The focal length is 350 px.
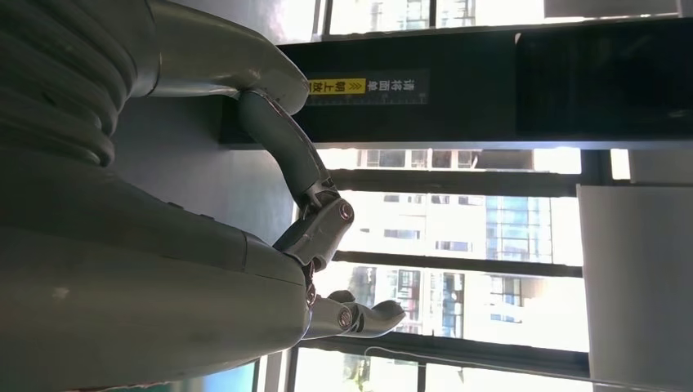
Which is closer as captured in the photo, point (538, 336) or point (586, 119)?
point (586, 119)

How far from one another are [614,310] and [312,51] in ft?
5.63

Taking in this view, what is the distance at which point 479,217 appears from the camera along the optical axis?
2080mm

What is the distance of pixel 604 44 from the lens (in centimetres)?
36.6

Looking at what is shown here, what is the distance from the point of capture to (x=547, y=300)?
73.33 inches

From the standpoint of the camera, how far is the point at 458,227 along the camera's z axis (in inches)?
83.13

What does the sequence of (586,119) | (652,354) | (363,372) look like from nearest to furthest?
(586,119), (652,354), (363,372)

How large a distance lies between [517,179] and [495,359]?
3.210ft

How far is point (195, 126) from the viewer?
437mm

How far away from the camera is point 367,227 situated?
2323mm

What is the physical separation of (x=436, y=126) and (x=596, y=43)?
0.18m

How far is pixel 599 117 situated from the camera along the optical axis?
36.5cm

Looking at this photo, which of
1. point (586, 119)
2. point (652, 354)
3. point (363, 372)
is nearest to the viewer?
point (586, 119)

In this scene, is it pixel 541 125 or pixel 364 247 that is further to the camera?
pixel 364 247

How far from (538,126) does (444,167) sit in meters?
1.85

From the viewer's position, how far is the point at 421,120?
16.41 inches

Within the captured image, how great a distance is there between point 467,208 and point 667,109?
1.81 m

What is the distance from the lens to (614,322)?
1.48 metres

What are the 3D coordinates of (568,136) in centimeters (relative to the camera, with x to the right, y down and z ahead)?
(23.8, -6.7, 37.3)

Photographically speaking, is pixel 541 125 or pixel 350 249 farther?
pixel 350 249

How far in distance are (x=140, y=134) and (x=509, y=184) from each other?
1.99 meters

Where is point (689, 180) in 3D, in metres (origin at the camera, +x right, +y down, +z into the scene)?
(1.508, -0.082, 1.529)

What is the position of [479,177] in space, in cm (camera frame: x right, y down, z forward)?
(78.3, -13.0, 206.5)
